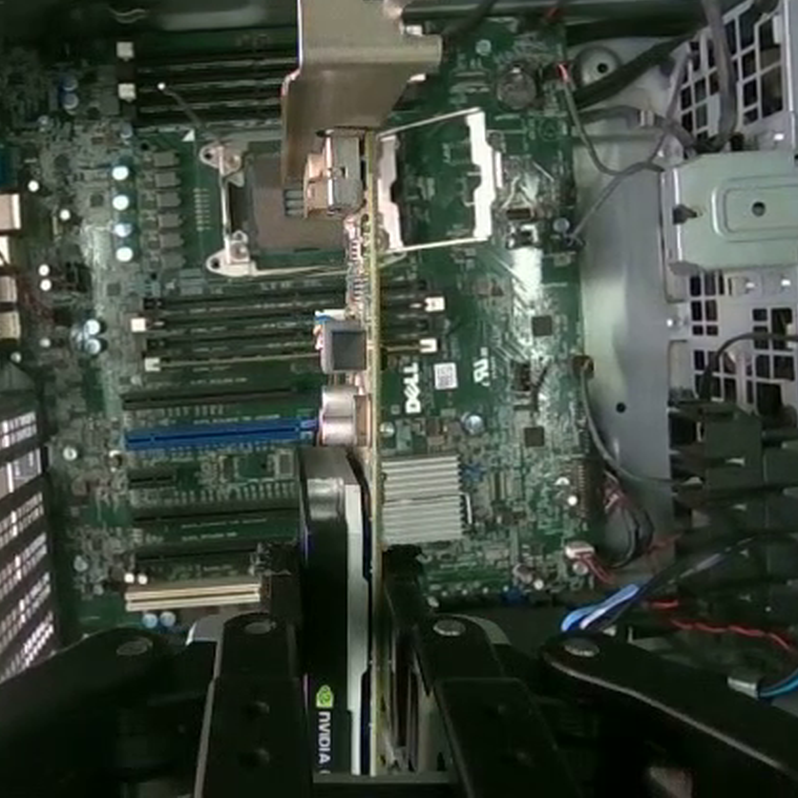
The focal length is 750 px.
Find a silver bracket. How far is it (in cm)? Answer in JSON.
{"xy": [743, 210], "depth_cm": 31.4}
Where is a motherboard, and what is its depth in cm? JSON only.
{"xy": [178, 325], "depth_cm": 38.5}
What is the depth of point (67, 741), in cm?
8.7
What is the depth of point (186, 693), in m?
0.097
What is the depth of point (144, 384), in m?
0.388
